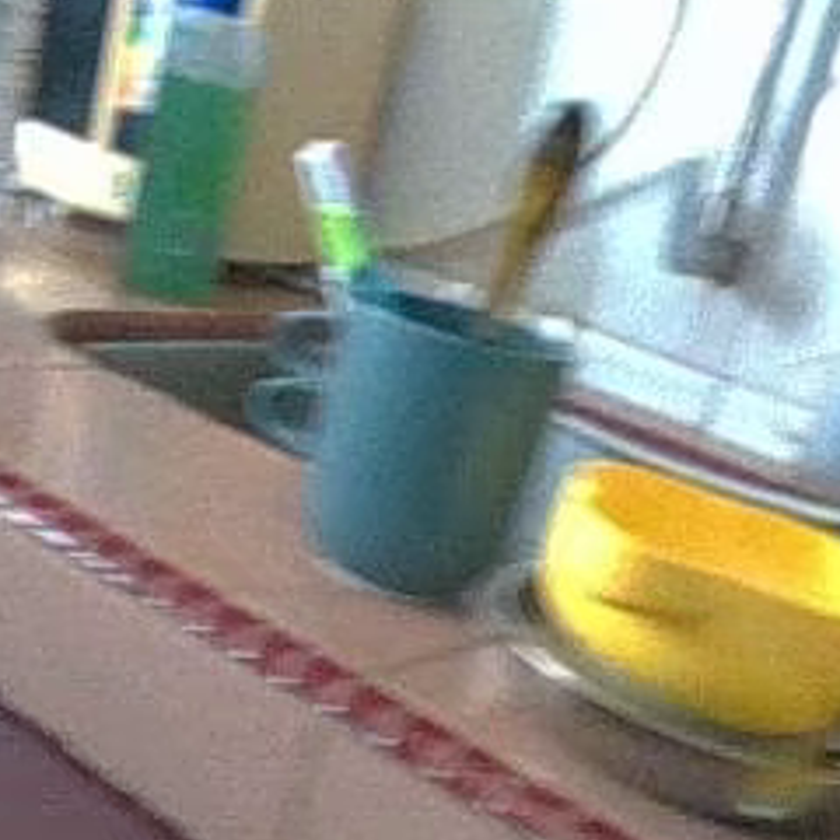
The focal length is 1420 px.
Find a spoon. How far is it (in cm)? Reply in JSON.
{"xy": [551, 169], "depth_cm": 40.4}
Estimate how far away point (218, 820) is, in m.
0.45
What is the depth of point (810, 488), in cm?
82.9
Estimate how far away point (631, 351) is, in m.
0.96
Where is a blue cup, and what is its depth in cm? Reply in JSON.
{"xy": [411, 400], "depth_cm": 46.4}
